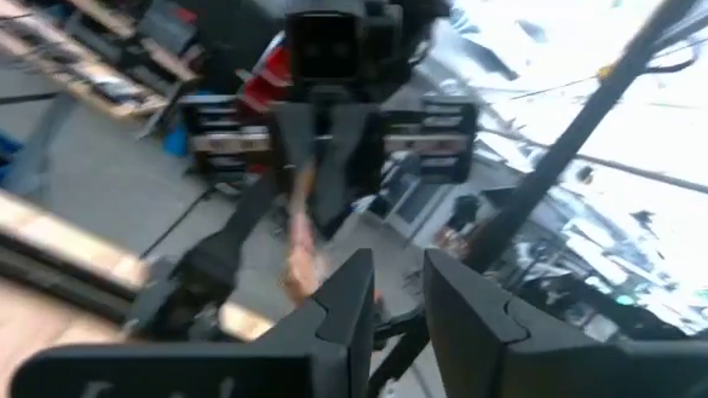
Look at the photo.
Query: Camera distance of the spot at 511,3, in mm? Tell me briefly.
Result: The camera sees the spot at 511,3 at a depth of 3481 millimetres.
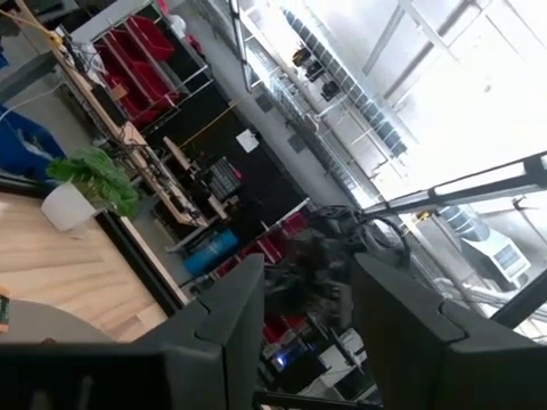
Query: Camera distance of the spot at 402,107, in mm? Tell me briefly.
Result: The camera sees the spot at 402,107 at a depth of 3844 millimetres.
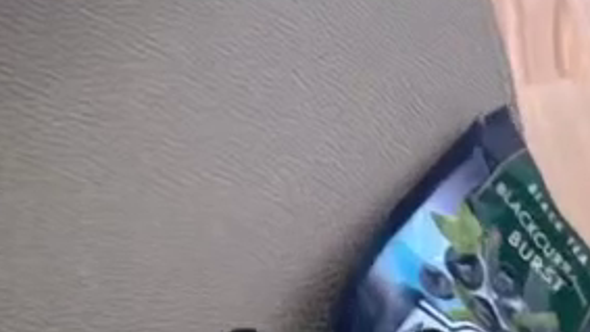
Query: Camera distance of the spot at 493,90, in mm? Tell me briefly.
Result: The camera sees the spot at 493,90 at a depth of 168 millimetres.
